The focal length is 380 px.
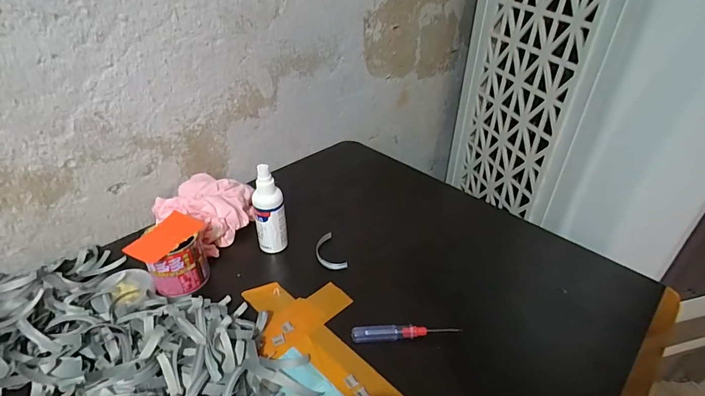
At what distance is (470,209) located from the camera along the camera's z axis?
685mm

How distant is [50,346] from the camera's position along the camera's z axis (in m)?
0.395

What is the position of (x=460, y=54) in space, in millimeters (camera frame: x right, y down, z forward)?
(281, -372, 993)

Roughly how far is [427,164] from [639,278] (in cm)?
65.7

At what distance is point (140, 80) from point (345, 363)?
42.9cm

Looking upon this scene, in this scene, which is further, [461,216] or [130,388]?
[461,216]

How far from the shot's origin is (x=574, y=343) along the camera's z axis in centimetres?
55.7

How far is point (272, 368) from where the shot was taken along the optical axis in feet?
1.271

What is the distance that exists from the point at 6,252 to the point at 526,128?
0.822m

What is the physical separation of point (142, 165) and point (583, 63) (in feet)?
2.180

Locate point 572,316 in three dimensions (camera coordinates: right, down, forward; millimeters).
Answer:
(316, 171, 550)

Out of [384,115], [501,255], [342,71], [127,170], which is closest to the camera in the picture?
[127,170]

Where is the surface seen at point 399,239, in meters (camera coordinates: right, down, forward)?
(0.097, 0.085, 0.790)

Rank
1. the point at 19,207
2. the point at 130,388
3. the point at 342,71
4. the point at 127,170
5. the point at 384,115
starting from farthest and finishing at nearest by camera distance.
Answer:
the point at 384,115 → the point at 342,71 → the point at 127,170 → the point at 19,207 → the point at 130,388

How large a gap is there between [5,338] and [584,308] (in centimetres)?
68.7

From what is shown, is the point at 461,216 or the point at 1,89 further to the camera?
the point at 461,216

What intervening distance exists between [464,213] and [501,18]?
39.9cm

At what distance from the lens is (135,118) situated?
1.661 feet

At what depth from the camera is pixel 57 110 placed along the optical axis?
0.442m

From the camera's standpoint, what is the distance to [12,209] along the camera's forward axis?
45.0 centimetres

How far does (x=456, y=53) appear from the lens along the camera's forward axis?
995 millimetres

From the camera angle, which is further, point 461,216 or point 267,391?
point 461,216

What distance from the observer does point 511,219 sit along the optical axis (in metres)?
0.628
